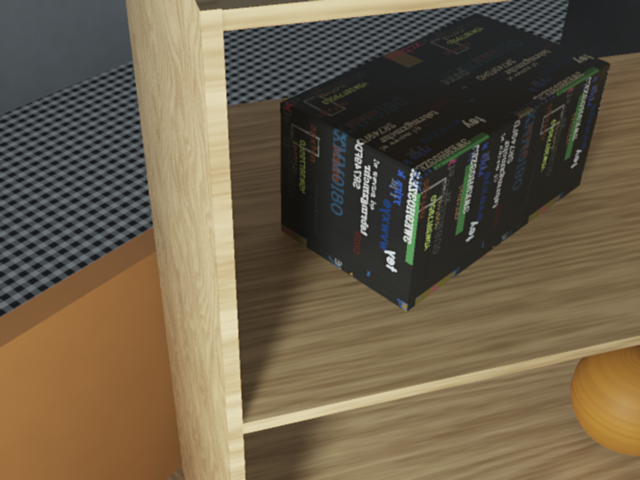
How far is pixel (551, 419) from the box @ (436, 152)?
[A] 98.1 centimetres
[B] 24.4 centimetres
[C] 48.9 centimetres
B

Work out how far the box @ (436, 152) is from the camera's viewpoint.
[A] 11.9 centimetres
[B] 31.4 centimetres
[C] 19.3 centimetres
B

Which is at less depth: pixel (580, 410) or pixel (256, 65)?
[A] pixel (580, 410)
[B] pixel (256, 65)
A

Has pixel (574, 469) got more than 80 centimetres of space between it and the camera?
[A] No
[B] Yes
A

